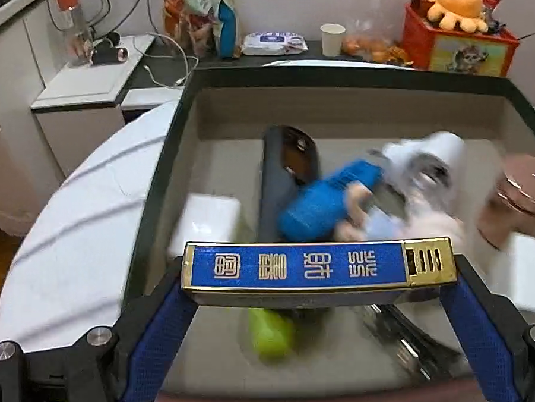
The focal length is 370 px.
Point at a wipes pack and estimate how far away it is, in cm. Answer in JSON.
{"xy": [274, 43], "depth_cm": 108.1}
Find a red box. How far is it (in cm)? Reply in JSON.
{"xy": [459, 48], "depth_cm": 98.2}
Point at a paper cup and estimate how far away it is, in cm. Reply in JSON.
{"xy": [332, 39], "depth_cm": 106.4}
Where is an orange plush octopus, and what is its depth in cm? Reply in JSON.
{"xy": [458, 5], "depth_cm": 94.0}
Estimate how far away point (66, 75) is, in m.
0.911
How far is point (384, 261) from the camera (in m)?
0.101
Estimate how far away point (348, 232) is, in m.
0.199
